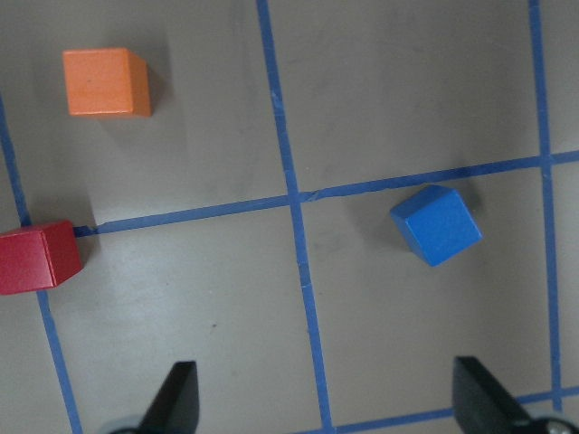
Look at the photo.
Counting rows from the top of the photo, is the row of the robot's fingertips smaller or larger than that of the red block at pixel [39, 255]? larger
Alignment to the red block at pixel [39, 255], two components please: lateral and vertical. left: 8.5 inches and up: 0.3 inches
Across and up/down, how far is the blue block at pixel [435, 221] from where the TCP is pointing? right: 4.2 inches and up: 1.3 inches
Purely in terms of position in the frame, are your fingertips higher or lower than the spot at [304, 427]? higher
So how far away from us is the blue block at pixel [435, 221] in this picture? 13.6 inches
